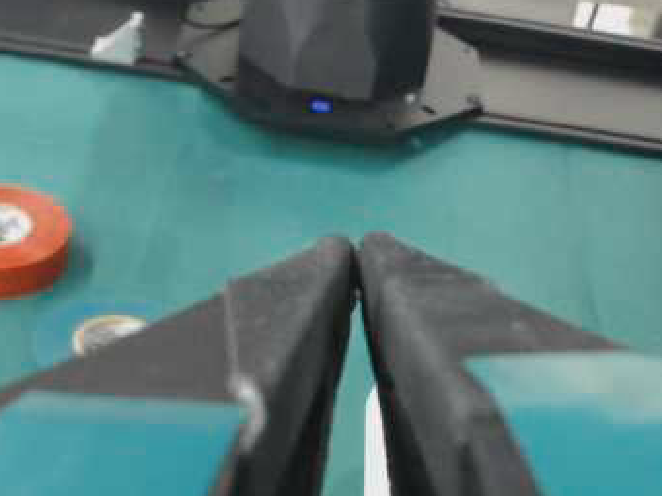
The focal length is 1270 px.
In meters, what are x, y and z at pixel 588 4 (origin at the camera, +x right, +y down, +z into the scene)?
(0.317, -0.299, 1.538)

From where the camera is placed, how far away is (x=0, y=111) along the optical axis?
0.760 m

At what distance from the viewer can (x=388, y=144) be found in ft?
2.632

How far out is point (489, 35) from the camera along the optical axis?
0.975 meters

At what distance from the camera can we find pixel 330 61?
803 millimetres

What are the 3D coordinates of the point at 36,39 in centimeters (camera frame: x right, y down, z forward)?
(-19.4, -13.7, 84.1)

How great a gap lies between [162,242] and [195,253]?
0.75 inches

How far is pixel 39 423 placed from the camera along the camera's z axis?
0.091 meters

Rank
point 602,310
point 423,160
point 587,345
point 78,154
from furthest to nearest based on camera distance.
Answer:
point 423,160, point 78,154, point 602,310, point 587,345

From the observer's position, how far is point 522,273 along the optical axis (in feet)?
2.300

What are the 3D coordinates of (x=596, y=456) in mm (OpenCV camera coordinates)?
(18, 14, 83)

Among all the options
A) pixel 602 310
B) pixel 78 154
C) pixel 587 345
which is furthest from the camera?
pixel 78 154

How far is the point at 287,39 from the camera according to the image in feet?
2.641

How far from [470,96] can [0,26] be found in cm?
32.1

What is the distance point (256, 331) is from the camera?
11.1 cm

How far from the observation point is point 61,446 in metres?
0.086

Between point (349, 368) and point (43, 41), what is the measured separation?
36.6cm

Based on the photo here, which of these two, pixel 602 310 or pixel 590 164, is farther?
pixel 590 164

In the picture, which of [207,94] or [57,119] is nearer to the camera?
[57,119]

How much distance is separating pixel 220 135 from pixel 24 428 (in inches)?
27.45

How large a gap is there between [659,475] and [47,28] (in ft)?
2.742

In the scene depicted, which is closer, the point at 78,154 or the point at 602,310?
the point at 602,310

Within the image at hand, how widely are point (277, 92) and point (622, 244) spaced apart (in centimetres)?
23.7
